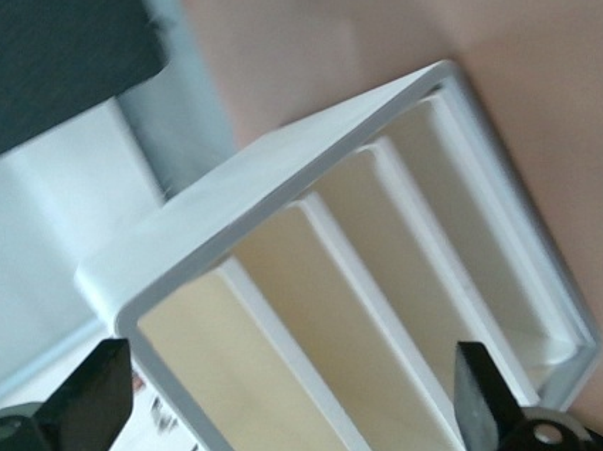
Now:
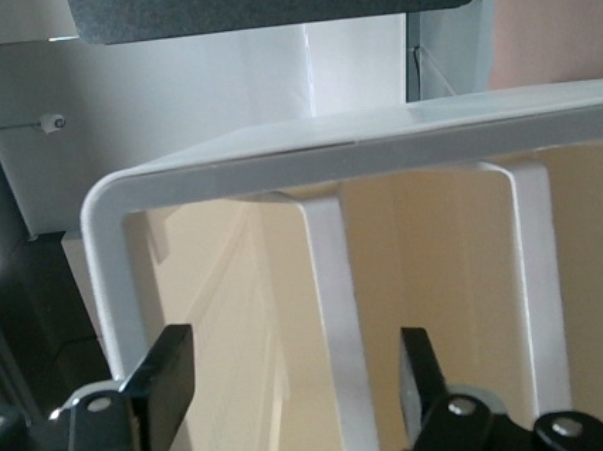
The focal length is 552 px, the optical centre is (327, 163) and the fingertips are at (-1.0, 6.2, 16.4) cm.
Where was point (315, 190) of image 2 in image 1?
[220, 258]
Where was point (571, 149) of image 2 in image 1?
[322, 177]
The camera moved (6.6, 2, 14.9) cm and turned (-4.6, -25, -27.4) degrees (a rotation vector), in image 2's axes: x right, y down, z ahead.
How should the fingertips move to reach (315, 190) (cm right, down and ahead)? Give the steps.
Same point in image 1: (220, 258)
Lens distortion: small
With the camera's turn undone = (220, 258) rotated by (4.6, 25, 27.4) degrees = (434, 212)
Parallax in x = 434 − 315 = 119 px
Pixels from centre = 434 − 327 = 107 px
Depth = (focal length × move right − pixels from centre × move ahead) ÷ parallax = (552 × 6.6 − 107 × 14.9) ÷ 119 = (3643.2 − 1594.3) ÷ 119 = 2048.9 ÷ 119 = 17.2 cm
Right of the camera = (x − centre x) × depth ÷ focal length = (315 − 327) × 17.2 ÷ 552 = -0.4 cm
Down from the camera = (y − centre y) × depth ÷ focal length = (190 − 163) × 17.2 ÷ 552 = 0.8 cm
From the fingertips = (right, down, depth) − fingertips = (-0.4, 0.8, 17.2) − (-1.0, 6.2, 16.4) = (0.6, -5.4, 0.8) cm
Would closing now pinch that exact spot? no
